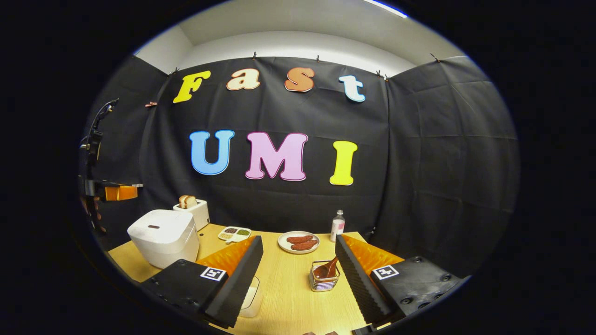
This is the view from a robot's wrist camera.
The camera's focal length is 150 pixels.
### Tell me the distance from the viewpoint to the spot at (198, 139). Answer in millimeters. A rough figure will do. Leave out the unit.
788

### Range to the spot at (294, 63) (millimeters)? A rough figure will do. Leave out the unit.
833

### Guess how far the spot at (308, 193) is from the lens. Answer in millimeters. A rough figure will do. Leave out the unit.
910

### Tell me how far into the scene the spot at (336, 126) sits, measured from the camera. Answer in millimeters. A rough figure will do. Leave out the unit.
909

### From where this photo was taken, how far away is the spot at (304, 174) (millimeters)? A rough figure will do. Leave out the unit.
898

### what is distance of the spot at (215, 72) to the camera
Answer in millimeters. A rough figure will do. Leave out the unit.
735

